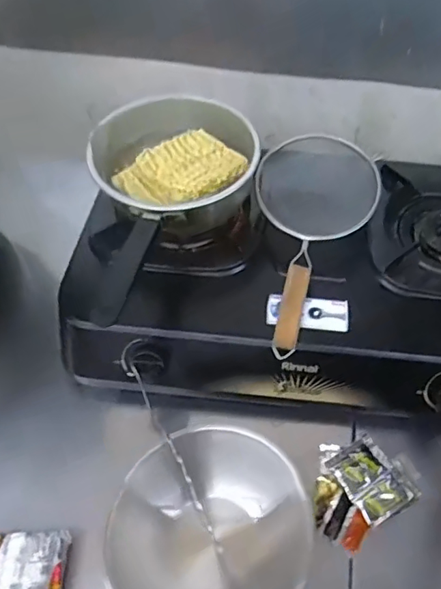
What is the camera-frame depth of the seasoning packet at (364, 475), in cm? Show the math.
Opposite edges: (323, 444), (392, 517)
Actual span parallel to the image plane: about 11.4 cm
Apparent span = sqrt((392 - 323)^2 + (517 - 444)^2) = 100 px
Focal length: about 510 px
Depth = focal length * actual span / apparent span = 510 * 11.4 / 100 = 58.1 cm
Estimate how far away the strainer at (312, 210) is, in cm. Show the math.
Opposite edges: (270, 149), (294, 353)
Actual span parallel to the image plane: about 25.1 cm
Apparent span = sqrt((294 - 270)^2 + (353 - 149)^2) = 205 px
Depth = focal length * actual span / apparent span = 510 * 25.1 / 205 = 62.4 cm
